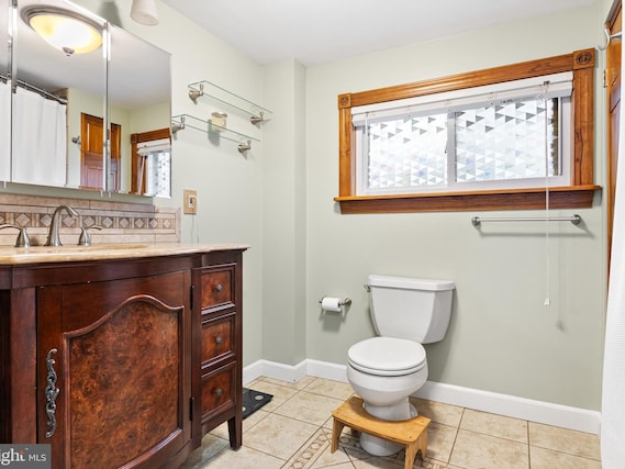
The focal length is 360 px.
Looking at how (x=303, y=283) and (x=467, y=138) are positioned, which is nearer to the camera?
(x=467, y=138)

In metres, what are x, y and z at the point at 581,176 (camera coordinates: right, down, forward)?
(1.36, -0.29, 1.77)

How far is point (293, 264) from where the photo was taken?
241 centimetres

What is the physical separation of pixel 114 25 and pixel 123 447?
168 cm

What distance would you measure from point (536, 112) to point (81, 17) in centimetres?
223

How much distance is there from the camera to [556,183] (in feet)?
6.21

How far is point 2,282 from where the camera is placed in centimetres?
89

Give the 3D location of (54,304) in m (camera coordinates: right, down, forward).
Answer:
(-0.68, 0.19, 0.97)

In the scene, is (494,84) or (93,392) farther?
(494,84)

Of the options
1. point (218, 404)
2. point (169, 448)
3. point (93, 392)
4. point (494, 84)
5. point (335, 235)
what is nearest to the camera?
point (93, 392)

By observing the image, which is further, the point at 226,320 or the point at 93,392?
the point at 226,320

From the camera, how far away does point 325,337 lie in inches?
97.1

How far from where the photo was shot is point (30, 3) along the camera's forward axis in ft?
4.49

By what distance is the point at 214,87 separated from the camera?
2163 mm

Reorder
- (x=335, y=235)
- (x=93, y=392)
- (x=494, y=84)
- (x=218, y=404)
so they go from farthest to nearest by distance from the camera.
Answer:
(x=335, y=235)
(x=494, y=84)
(x=218, y=404)
(x=93, y=392)

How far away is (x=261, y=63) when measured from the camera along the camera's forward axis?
249cm

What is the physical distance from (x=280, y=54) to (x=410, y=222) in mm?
1385

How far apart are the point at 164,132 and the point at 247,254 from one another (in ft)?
3.04

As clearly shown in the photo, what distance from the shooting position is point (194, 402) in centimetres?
141

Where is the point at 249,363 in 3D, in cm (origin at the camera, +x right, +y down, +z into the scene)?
(-42, 86, 242)

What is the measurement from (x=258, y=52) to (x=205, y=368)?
1933 millimetres

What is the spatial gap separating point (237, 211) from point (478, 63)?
168 centimetres

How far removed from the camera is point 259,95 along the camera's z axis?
2.52 metres
